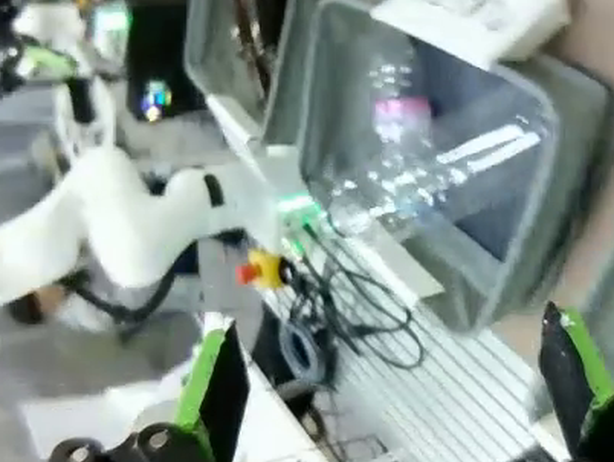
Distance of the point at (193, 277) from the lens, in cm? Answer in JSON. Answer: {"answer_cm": 221.0}
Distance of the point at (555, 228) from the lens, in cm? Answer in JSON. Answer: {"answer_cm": 37.9}
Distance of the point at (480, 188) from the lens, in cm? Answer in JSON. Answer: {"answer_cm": 41.1}
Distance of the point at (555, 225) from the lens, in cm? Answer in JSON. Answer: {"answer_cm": 37.6}
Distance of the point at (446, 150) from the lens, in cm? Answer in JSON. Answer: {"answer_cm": 41.7}
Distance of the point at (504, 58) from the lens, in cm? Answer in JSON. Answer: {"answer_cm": 35.0}
